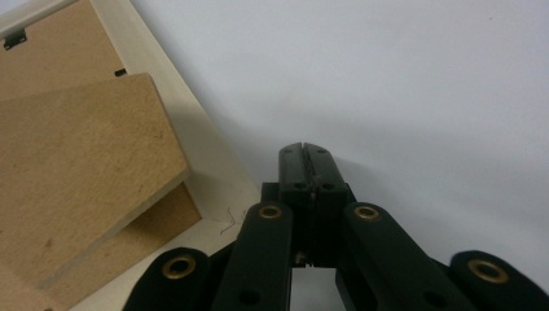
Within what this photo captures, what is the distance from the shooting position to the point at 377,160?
0.406 ft

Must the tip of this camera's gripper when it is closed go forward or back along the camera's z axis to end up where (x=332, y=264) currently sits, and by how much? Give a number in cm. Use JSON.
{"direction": "back", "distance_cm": 3.1}

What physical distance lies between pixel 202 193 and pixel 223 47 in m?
0.102

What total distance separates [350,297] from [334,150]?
0.235 ft

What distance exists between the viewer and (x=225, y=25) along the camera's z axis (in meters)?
0.188

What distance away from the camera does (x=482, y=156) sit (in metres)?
0.116

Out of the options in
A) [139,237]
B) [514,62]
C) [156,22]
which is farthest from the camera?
[156,22]

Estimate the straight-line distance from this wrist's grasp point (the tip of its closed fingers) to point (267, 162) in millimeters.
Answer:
18

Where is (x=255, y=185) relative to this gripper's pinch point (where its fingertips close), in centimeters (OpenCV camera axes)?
(-1.6, 0.6, 0.2)

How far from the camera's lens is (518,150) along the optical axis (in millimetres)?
115

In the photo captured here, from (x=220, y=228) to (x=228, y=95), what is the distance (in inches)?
3.10

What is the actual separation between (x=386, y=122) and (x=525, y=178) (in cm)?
5.6

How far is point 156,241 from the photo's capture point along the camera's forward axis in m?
0.110

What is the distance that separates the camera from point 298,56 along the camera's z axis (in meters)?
0.162

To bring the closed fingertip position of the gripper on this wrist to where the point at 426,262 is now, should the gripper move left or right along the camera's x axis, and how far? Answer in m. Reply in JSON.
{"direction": "right", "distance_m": 0.021}

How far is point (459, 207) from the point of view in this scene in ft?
0.356

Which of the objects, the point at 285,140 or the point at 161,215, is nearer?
the point at 161,215

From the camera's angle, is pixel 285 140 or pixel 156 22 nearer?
pixel 285 140

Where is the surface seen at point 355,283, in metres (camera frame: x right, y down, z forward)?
(0.020, 0.031, 0.069)

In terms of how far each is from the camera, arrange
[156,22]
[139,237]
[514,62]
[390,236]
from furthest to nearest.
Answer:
[156,22]
[514,62]
[139,237]
[390,236]

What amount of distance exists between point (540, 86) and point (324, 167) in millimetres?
116

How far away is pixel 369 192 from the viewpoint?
0.118 metres

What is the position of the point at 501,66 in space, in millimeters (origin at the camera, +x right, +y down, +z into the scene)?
(110, -43, 135)

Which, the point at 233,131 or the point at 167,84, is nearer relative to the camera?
the point at 233,131

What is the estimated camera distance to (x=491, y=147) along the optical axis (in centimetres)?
11.8

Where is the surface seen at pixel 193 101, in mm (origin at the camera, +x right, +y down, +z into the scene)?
(-46, -30, 160)

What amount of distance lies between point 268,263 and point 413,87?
12.1cm
